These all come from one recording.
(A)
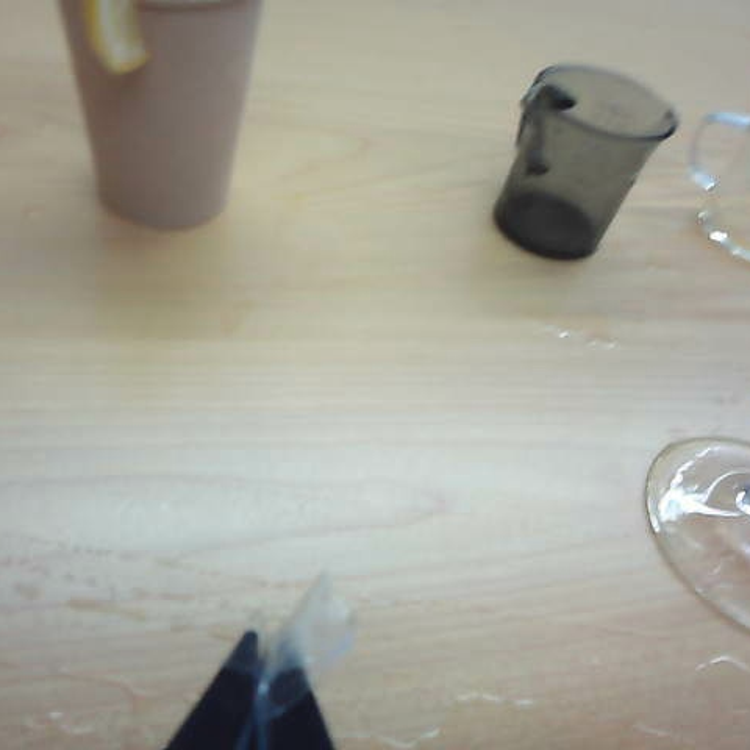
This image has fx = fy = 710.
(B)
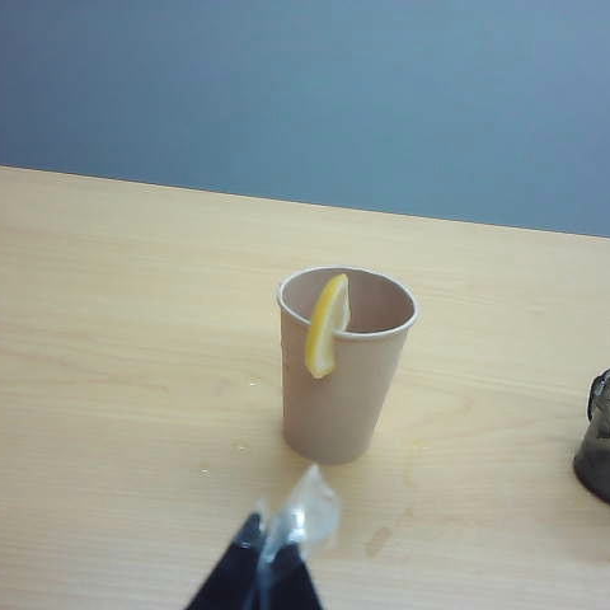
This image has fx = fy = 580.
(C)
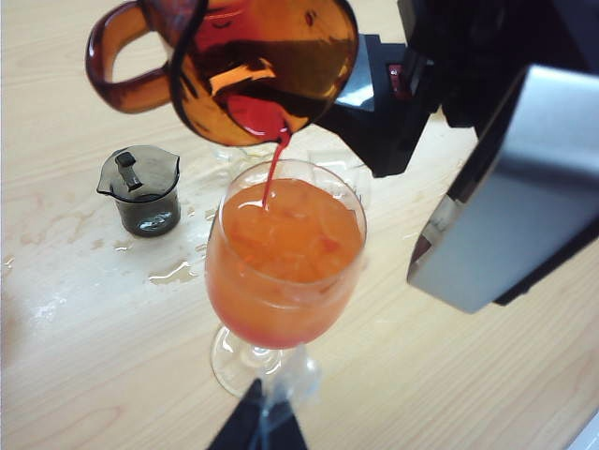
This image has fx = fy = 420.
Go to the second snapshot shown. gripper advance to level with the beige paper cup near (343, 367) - 165 millimetres.
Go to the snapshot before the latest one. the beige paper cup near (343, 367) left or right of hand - Right.
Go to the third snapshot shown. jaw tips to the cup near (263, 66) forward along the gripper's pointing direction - 87 millimetres.
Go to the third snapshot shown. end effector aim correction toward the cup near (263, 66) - 6 millimetres to the left / 57 millimetres up.
